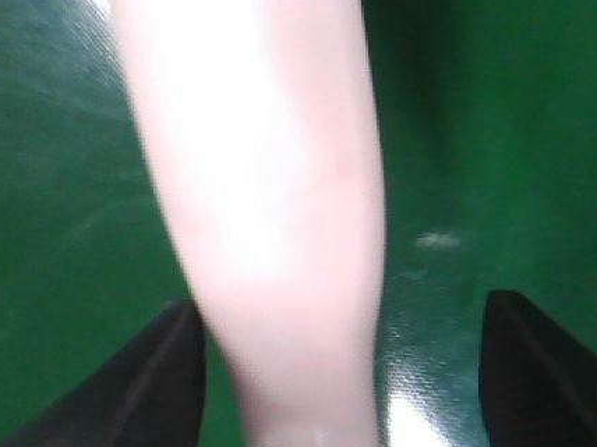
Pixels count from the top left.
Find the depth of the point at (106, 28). 0.166 meters
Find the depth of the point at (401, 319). 0.186 meters
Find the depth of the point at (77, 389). 0.090 meters
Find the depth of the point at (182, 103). 0.105 meters
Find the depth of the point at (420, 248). 0.179 meters
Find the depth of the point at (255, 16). 0.098 meters
